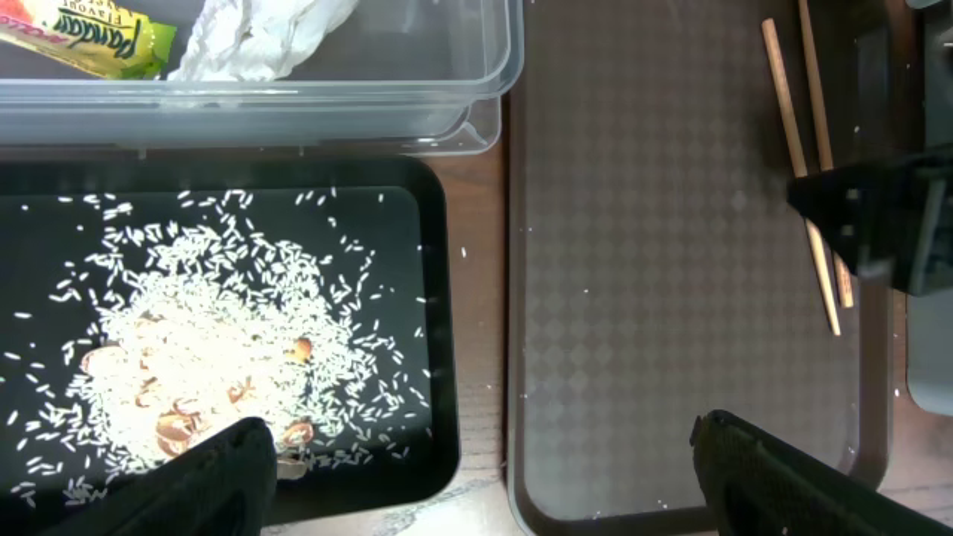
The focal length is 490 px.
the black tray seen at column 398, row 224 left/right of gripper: left
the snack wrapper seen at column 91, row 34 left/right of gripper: left
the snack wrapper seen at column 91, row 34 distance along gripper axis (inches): 8
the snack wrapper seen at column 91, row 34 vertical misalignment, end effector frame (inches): 3 up
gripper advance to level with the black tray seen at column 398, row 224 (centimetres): 21
